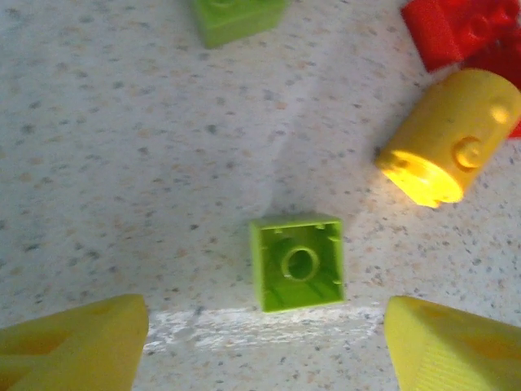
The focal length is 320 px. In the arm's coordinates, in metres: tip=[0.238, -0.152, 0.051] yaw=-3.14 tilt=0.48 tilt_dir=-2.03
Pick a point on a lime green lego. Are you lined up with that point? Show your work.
Lime green lego: pixel (298, 261)
Where the gripper would land: (243, 272)
Offset right in the picture ≈ 0.021 m
Offset up in the picture ≈ 0.005 m
Picture right, in the arm's axes = (cos(yaw), sin(yaw)) = (cos(-3.14), sin(-3.14)) = (-1.000, -0.002)
Picture up, in the arm's axes = (-sin(yaw), cos(yaw)) = (0.002, -1.000)
Move = offset right · picture right + offset up · picture up = 0.021 · (-1.000, -0.002) + 0.005 · (0.002, -1.000) = (-0.021, -0.005) m
Goal = tip + move = (0.238, -0.152) + (-0.021, -0.005) = (0.217, -0.157) m
Length of the move = √((-0.021)² + (-0.005)²) = 0.022 m
Lined up (within 0.02 m)? 0.022 ≥ 0.02, so no
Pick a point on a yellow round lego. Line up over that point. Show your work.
Yellow round lego: pixel (446, 139)
Where the gripper would land: (243, 272)
Offset right in the picture ≈ 0.072 m
Offset up in the picture ≈ 0.053 m
Picture right, in the arm's axes = (cos(yaw), sin(yaw)) = (cos(-3.14), sin(-3.14)) = (-1.000, -0.002)
Picture up, in the arm's axes = (-sin(yaw), cos(yaw)) = (0.002, -1.000)
Move = offset right · picture right + offset up · picture up = 0.072 · (-1.000, -0.002) + 0.053 · (0.002, -1.000) = (-0.072, -0.053) m
Goal = tip + move = (0.238, -0.152) + (-0.072, -0.053) = (0.166, -0.205) m
Length of the move = √((-0.072)² + (-0.053)²) = 0.089 m
Already lined up (within 0.02 m)? 0.089 ≥ 0.02, so no
